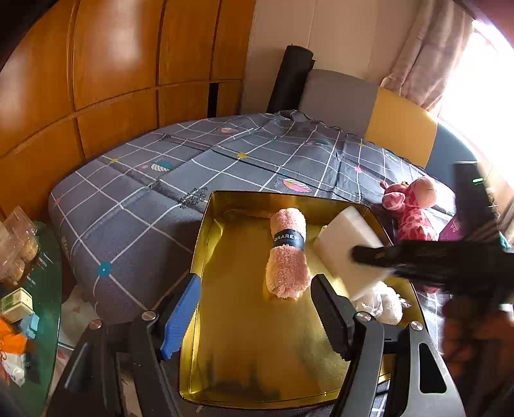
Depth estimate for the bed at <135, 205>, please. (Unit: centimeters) 31.8 cm.
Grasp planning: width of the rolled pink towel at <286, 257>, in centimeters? 4.6 cm.
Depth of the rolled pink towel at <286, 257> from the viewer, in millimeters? 229 mm.
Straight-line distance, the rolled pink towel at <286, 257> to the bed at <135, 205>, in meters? 0.283 m.
